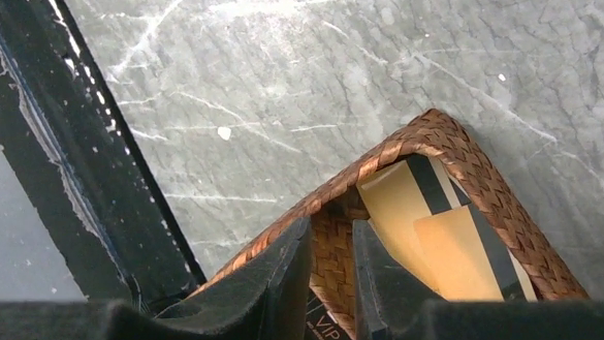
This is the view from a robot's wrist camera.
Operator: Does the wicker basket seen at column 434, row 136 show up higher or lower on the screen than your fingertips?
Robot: higher
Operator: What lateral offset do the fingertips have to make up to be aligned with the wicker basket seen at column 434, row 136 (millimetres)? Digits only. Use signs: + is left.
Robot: -46
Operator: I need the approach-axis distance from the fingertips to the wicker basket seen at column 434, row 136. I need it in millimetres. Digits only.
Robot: 64
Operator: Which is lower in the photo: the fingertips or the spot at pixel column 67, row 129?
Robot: the fingertips
